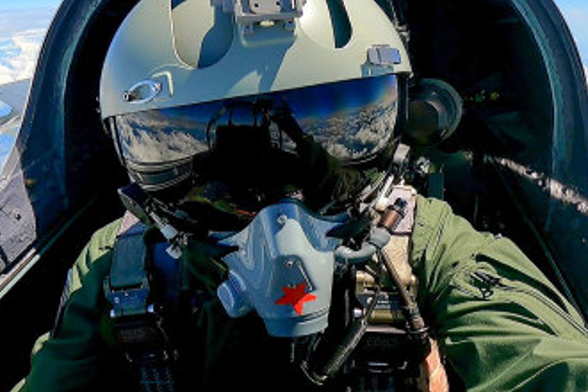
If you measured the helmet visor located at (x=312, y=107) with a tape, what would you get along its longest side? No need to be exact. Spell it out.
Twenty-six centimetres.
For the log: distance between the shoulder harness strap located at (x=391, y=360) and the flight suit sleeve located at (x=59, y=375)? No need to be exact. Spell it out.
Thirty-one centimetres.
Estimate the distance from the camera to the pilot's helmet located at (x=250, y=66). No need to be exact. Spell it out.
Forty-nine centimetres.
Tell me how far into the scene the flight suit sleeve located at (x=59, y=375) sits, measured from the camera. No need to be exact. Spell it out.
Fifty-two centimetres.
